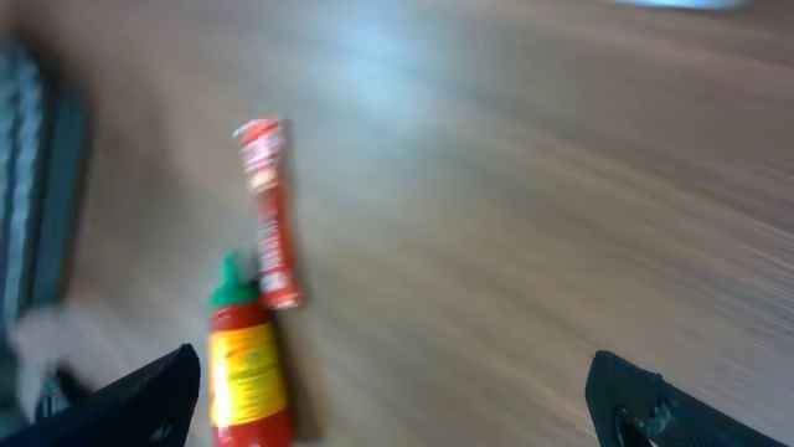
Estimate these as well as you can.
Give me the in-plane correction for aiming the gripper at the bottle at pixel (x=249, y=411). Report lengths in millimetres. Left by 113 millimetres, then down by 194 millimetres
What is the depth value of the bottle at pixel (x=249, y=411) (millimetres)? About 314 millimetres
